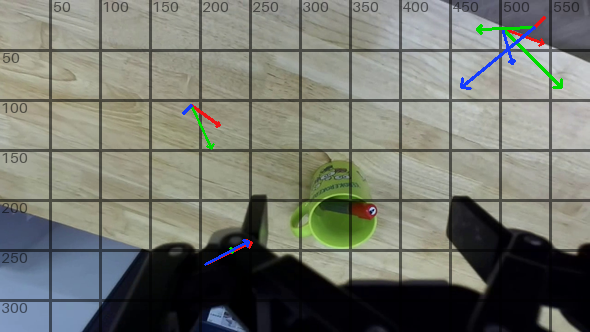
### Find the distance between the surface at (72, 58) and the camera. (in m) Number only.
0.457

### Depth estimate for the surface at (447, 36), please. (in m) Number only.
0.411

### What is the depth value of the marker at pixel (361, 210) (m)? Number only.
0.403

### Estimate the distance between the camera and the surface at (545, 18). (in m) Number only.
1.044

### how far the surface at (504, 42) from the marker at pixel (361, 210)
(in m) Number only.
0.267

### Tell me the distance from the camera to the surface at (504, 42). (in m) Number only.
0.408

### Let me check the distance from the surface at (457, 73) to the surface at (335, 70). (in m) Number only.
0.154

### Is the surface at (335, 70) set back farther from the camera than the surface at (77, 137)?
No

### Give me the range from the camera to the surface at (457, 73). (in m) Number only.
0.429

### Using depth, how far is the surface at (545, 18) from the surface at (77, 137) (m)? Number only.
1.289

